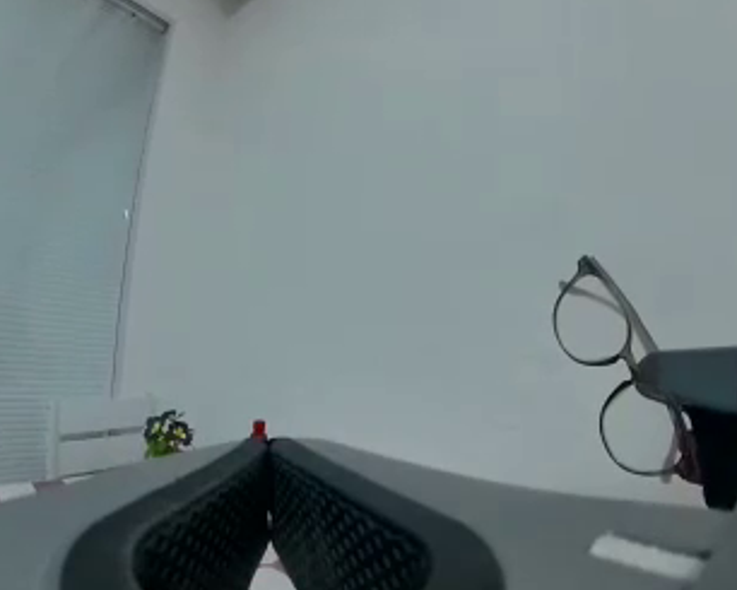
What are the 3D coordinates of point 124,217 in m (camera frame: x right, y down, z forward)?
(-0.817, -0.260, 1.023)

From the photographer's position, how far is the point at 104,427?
897 mm

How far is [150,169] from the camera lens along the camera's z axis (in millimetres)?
1094

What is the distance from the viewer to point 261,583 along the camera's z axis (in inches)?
15.55

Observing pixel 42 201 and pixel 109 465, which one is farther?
pixel 109 465

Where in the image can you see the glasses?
(608, 352)

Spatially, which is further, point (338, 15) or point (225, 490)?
point (338, 15)

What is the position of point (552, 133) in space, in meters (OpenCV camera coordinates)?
(0.434, -0.353, 0.783)

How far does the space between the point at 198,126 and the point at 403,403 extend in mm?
1302

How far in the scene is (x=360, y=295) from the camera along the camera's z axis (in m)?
0.94

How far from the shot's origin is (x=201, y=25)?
1.28 meters

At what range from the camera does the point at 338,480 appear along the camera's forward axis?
3.40 inches

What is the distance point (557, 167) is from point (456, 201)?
23.9 cm

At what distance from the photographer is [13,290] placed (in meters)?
0.70

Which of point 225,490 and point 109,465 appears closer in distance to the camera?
point 225,490

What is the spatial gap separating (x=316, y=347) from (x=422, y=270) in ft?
1.14

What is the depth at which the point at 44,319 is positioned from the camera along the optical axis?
0.79 metres

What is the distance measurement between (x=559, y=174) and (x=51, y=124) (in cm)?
141.2
